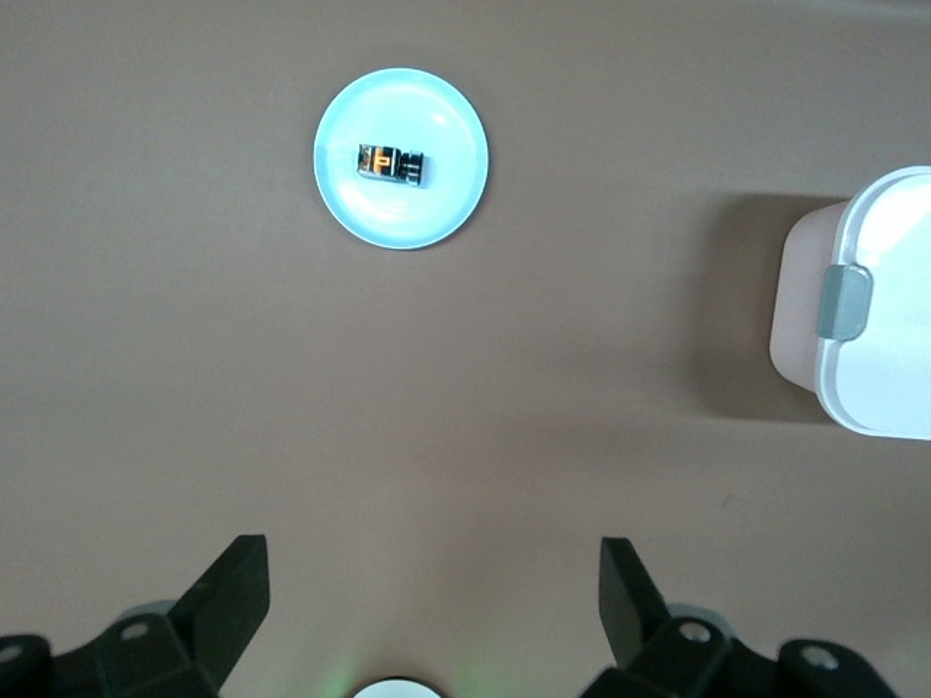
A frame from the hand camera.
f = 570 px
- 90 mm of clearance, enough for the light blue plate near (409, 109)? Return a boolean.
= false
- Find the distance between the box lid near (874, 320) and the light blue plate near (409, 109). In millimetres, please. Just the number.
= 492
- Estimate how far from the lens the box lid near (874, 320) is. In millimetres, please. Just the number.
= 492
